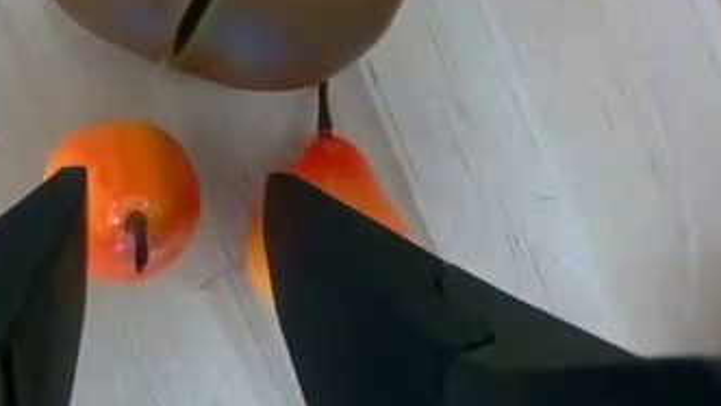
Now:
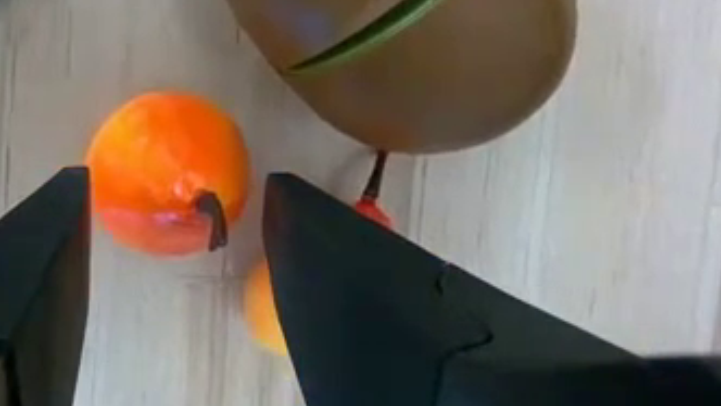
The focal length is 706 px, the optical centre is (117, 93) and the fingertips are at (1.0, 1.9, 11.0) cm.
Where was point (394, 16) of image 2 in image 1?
out of view
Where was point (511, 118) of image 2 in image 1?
[388, 5]
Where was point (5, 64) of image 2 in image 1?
out of view
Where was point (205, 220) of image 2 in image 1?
[131, 243]
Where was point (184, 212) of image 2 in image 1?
[124, 238]
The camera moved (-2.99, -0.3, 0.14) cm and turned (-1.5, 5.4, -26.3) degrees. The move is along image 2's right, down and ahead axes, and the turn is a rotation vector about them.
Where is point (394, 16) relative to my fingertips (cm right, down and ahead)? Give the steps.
Match in image 1: out of view, so can't triangulate
Depth by eye ≈ 10.8 cm
Right of the camera = (x − centre x) × depth / focal length = (394 − 117) × 10.8 / 706 = 4.2 cm
Down from the camera = (y − centre y) × depth / focal length = (16 − 93) × 10.8 / 706 = -1.2 cm
From the fingertips = (right, down, depth) − fingertips = (4.2, -1.2, 10.8) − (1.0, 1.9, 11.0) = (3.2, -3.1, -0.2) cm
Would closing now pinch that exact spot? no
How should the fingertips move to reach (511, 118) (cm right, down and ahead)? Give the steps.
Match in image 1: (388, 5)
Lens distortion: small
Corrected for the turn = (388, 5) rotated by (1.5, -5.4, 26.3) degrees = (331, 101)
Shift in x = 331 − 511 = -180 px
Pixels from centre = 331 − 117 = 214 px
Depth = (focal length × move right − pixels from centre × move ahead) / shift = (706 × (-2.99) − 214 × 0.14) / (-180) = (-2110.94 − 29.96) / (-180) = -2140.9 / (-180) = 11.9 cm
Right of the camera = (x − centre x) × depth / focal length = (511 − 117) × 11.9 / 706 = 6.6 cm
Down from the camera = (y − centre y) × depth / focal length = (118 − 93) × 11.9 / 706 = 0.4 cm
From the fingertips = (right, down, depth) − fingertips = (6.6, 0.4, 11.9) − (1.0, 1.9, 11.0) = (5.6, -1.5, 0.9) cm
Would closing now pinch that exact spot? no
